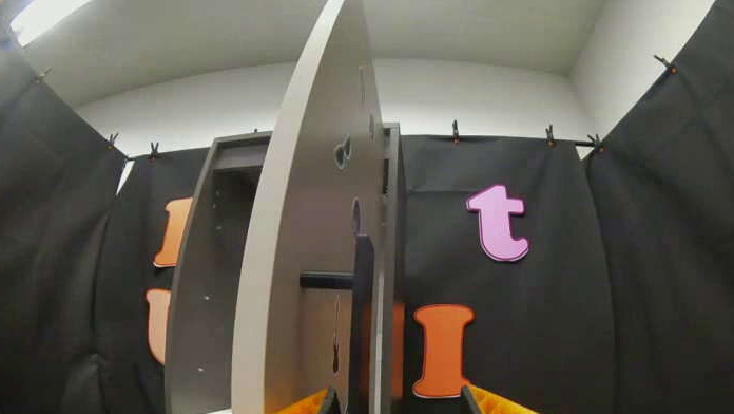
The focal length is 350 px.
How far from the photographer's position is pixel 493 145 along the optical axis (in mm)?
1062

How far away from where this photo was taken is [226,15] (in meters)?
1.720

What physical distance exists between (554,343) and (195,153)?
1.405 meters

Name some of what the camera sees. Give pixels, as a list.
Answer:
- cabinet door (313, 260)

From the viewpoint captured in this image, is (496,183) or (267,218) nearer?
(267,218)

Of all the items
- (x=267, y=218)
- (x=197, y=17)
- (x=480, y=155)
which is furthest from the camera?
(x=197, y=17)

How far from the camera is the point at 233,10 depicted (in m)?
1.693

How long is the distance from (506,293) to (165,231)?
1080 millimetres

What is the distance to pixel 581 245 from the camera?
2.710 ft

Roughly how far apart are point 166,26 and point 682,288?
290.6 cm

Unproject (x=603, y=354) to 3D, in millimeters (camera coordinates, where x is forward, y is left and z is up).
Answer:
(652, -624, -432)

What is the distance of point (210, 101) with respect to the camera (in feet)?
6.270

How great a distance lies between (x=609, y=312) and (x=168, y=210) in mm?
1424

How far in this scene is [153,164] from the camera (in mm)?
1189

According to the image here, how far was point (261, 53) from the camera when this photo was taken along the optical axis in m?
2.085

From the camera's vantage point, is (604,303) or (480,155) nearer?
(604,303)

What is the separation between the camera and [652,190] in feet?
2.190

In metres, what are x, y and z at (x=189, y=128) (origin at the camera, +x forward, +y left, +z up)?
(1.790, 1.071, 0.552)
